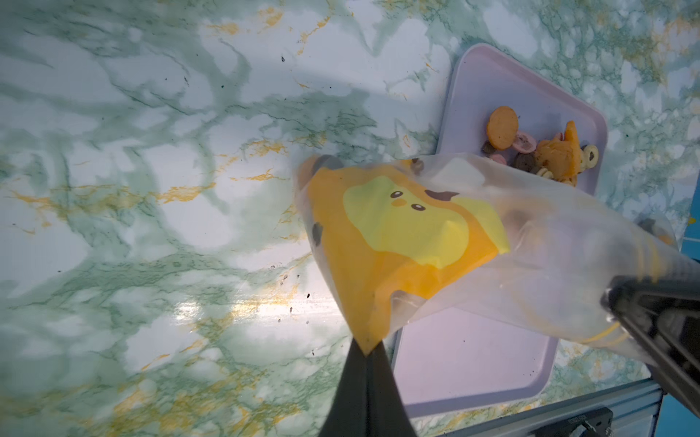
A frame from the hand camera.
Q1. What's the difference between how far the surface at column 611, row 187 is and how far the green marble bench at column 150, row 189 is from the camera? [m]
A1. 0.205m.

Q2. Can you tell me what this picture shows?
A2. A clear plastic bag with a yellow and orange cartoon animal face is held by dark grippers above a marble-patterned surface, partly covering a pale purple tray with small snack-like items in it.

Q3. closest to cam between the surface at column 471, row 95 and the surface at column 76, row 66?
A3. The surface at column 76, row 66.

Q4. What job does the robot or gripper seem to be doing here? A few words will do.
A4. Handling a plastic bag over a tray

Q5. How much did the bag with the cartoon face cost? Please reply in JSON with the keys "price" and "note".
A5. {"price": null, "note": "The photo doesn't show what the bag cost."}

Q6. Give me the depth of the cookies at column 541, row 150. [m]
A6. 0.283m.

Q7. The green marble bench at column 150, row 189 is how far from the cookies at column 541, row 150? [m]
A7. 0.379m.

